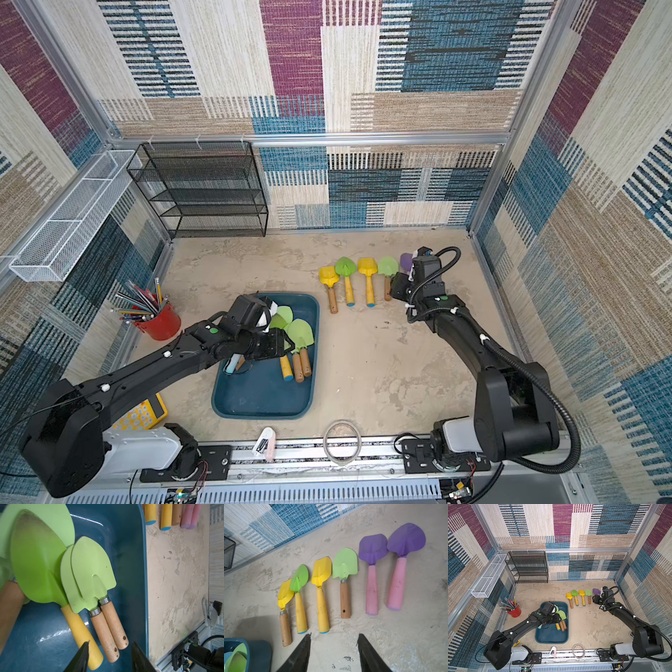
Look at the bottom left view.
Own-frame vertical gripper shift toward the storage box near (x=144, y=573) ... up
remaining stroke from the fingertips to the yellow-handled shovel near (x=81, y=631) (metres) ... 0.033
Own-frame vertical gripper shift toward the thicker wooden handle near (x=0, y=620) ... up
the thicker wooden handle near (x=0, y=620) left-right relation to gripper ... left
the storage box near (x=144, y=573) forward separation from fingertips along the gripper's axis (metres) ... 0.072
forward gap from the gripper tips along the gripper's axis to the thicker wooden handle near (x=0, y=620) (metres) ... 0.009
